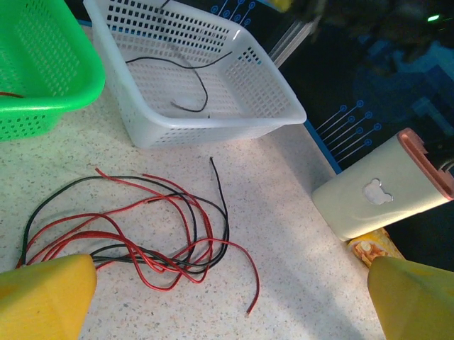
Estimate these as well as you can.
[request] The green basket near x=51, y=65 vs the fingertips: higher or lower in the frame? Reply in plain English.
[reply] In the frame, the green basket near x=51, y=65 appears higher than the fingertips.
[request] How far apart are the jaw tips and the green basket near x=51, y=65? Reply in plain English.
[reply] The gap is 35.8 centimeters.
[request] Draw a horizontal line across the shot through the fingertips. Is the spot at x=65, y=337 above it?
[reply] No.
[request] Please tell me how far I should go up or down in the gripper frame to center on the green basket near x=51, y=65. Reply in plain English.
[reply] Shift 3.5 centimeters up.
